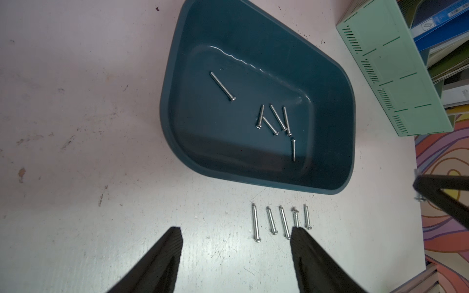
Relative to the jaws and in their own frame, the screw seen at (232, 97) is 3 millimeters left, 43 millimeters up and 153 millimeters forward.
